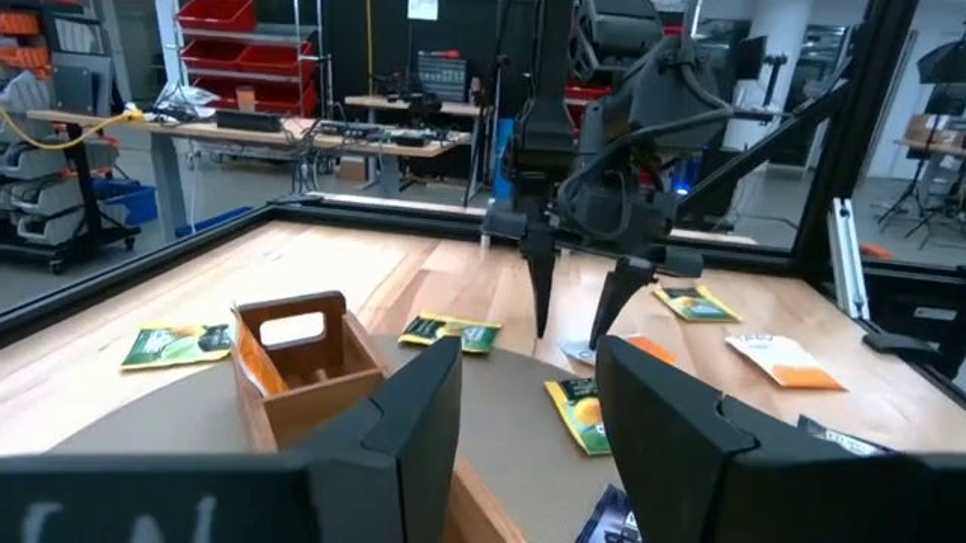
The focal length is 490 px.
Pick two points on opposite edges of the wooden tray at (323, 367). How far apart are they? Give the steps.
True span ≈ 7.6 cm
Edges: (237, 385), (373, 346)
Apparent span = √((373 - 237)² + (385 - 346)²) = 141 px
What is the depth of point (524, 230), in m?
0.402
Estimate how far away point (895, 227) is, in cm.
368.1
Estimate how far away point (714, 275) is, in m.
0.615
